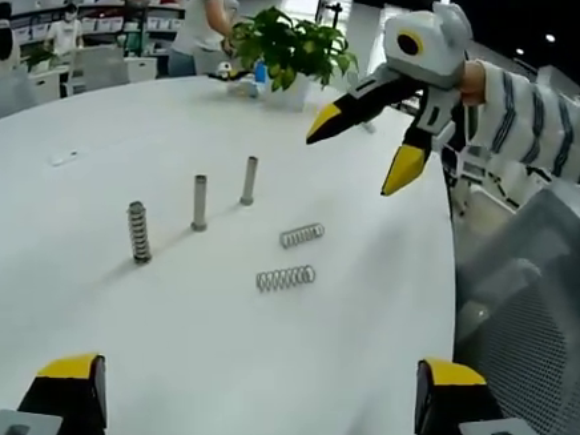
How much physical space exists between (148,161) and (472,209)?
155.3 cm

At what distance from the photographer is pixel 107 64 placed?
1997mm

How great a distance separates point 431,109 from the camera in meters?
0.224

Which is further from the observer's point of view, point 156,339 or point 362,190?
point 362,190

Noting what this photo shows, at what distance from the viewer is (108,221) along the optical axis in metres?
0.256

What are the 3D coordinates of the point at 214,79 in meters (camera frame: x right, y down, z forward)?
(-0.366, -0.707, 1.271)

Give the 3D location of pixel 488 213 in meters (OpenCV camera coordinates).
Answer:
(1.104, -0.038, 1.278)

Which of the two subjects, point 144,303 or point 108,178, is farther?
point 108,178

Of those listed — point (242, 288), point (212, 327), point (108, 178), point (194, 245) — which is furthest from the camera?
point (108, 178)

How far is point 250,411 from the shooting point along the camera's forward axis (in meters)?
0.144

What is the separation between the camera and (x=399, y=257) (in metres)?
0.317

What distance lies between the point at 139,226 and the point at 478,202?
64.17 inches

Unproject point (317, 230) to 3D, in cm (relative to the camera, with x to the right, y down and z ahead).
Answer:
(3.0, 1.5, 31.0)

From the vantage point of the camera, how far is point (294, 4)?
4.664 meters

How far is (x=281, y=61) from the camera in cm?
72.7

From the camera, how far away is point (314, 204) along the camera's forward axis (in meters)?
0.376

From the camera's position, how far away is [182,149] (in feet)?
1.451

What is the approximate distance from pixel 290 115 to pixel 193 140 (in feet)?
1.296

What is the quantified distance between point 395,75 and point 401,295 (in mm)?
226

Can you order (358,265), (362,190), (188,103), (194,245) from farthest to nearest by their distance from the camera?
(188,103) → (362,190) → (358,265) → (194,245)

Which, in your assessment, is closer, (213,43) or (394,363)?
(394,363)

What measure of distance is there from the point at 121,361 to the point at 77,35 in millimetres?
4968

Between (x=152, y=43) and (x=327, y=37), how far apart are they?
17.252 feet
